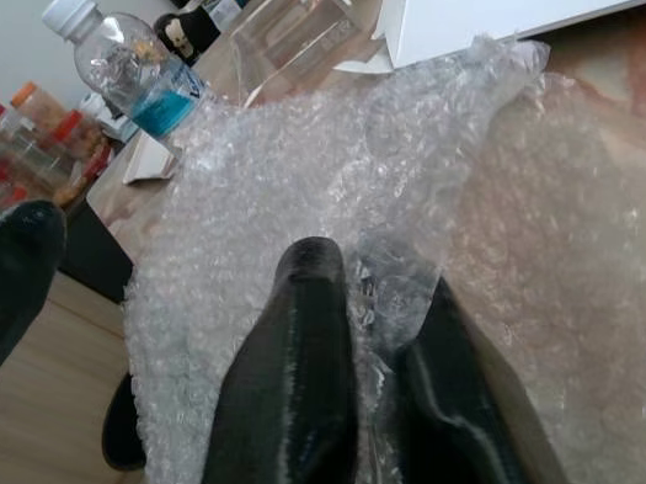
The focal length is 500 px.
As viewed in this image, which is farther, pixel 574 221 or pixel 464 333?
pixel 574 221

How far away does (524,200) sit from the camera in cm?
11.9

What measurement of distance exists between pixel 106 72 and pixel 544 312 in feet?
0.901

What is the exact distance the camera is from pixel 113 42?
29.3cm

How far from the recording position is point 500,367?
6.5cm

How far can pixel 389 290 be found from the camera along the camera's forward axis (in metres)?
0.076

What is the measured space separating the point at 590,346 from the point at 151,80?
275 mm

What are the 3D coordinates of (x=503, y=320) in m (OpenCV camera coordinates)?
(0.040, 0.017, 0.110)

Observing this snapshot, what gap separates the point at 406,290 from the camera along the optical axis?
0.075 m

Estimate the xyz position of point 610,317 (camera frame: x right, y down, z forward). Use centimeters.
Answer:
(6.6, 1.7, 11.3)

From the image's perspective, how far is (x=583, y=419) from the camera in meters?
0.105

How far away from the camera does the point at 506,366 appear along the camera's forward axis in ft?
0.218

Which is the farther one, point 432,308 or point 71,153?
point 71,153

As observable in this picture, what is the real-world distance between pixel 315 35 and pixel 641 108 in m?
0.288

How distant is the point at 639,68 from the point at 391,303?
130 mm

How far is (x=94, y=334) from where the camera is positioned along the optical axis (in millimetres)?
1105

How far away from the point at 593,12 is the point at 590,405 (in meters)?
0.122

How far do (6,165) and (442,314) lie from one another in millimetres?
1313

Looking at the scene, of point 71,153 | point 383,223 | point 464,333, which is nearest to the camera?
point 464,333

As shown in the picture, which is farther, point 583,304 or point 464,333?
point 583,304

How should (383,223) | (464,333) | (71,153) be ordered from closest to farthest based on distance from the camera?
1. (464,333)
2. (383,223)
3. (71,153)

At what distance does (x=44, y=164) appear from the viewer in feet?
3.775

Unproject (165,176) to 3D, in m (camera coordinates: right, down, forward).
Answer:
(-0.125, -0.052, 0.393)
